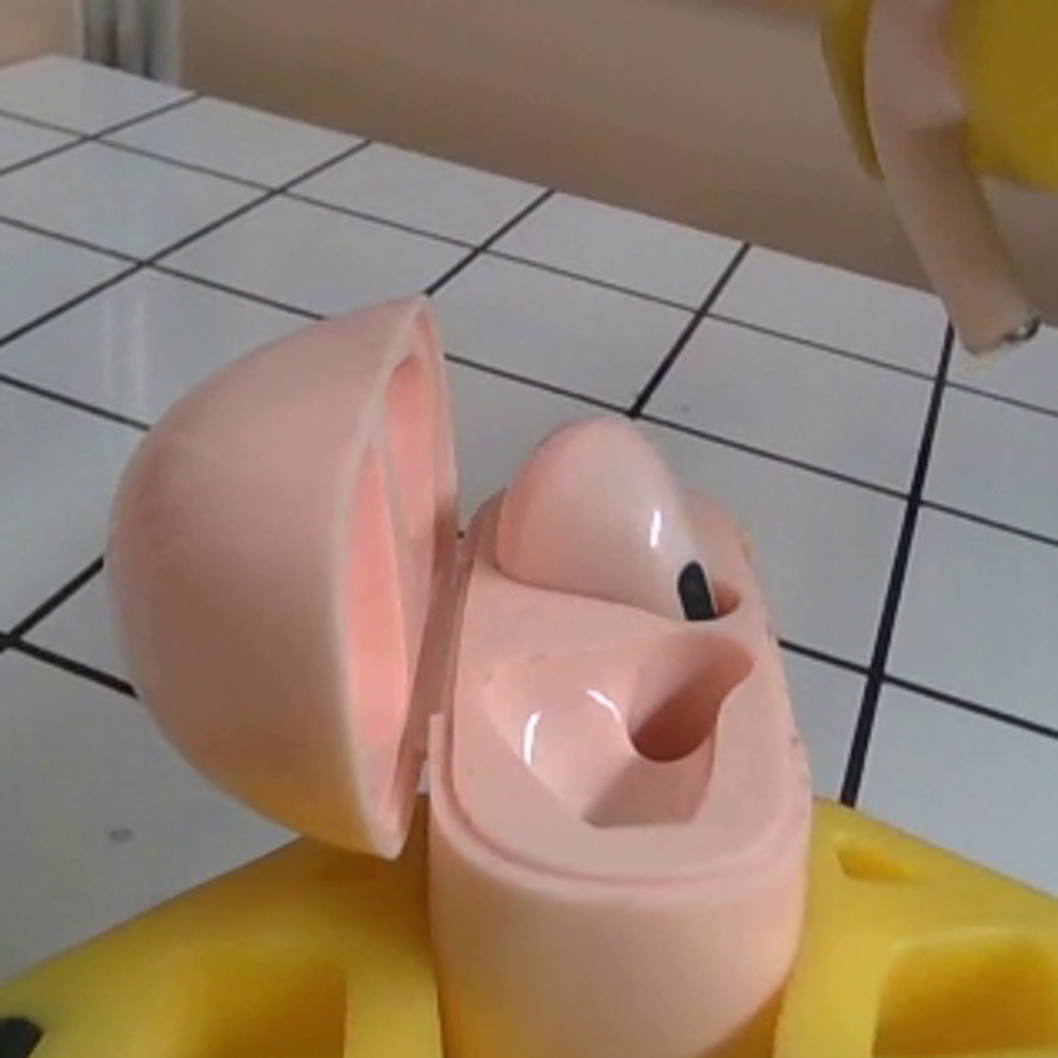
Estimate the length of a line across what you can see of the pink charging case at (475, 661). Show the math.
Real size ≈ 4.5 cm
Endpoints: (232, 365), (768, 1018)
Size in pixels = √((768 - 232)² + (1018 - 365)²) = 845 px
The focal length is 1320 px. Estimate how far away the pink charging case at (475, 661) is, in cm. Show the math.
Depth = focal length · real size / size in pixels = 1320 · 4.5 / 845 = 7.0 cm
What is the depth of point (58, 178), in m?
0.569
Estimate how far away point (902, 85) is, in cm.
9.5
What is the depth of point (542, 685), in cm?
7.6
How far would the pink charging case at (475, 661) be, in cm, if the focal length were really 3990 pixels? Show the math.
Depth = focal length · real size / size in pixels = 3990 · 4.5 / 845 = 21.2 cm
